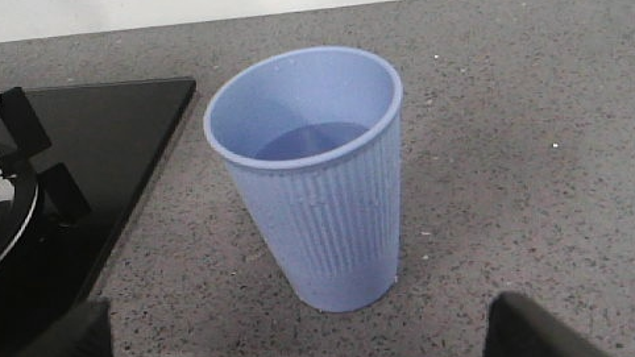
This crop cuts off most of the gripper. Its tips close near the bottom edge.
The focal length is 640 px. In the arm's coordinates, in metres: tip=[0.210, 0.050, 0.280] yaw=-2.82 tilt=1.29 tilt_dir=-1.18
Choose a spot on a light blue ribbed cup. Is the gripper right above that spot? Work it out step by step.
Light blue ribbed cup: at (302, 128)
Where the gripper would land: below the image
Gap right in the image ≈ -0.017 m
Gap up in the image ≈ 0.186 m
Image right, in the arm's axes = (cos(yaw), sin(yaw)) = (cos(-2.82), sin(-2.82)) = (-0.949, -0.316)
Image up, in the arm's axes = (-sin(yaw), cos(yaw)) = (0.316, -0.949)
Move = gap right * image right + gap up * image up = -0.017 * (-0.949, -0.316) + 0.186 * (0.316, -0.949) = (0.075, -0.171) m
New position = tip + move = (0.210, 0.050) + (0.075, -0.171) = (0.285, -0.121) m
Distance to move = sqrt(0.075^2 + (-0.171)^2) = 0.187 m
Lined up (within 0.02 m)? 0.187 >= 0.02, so no
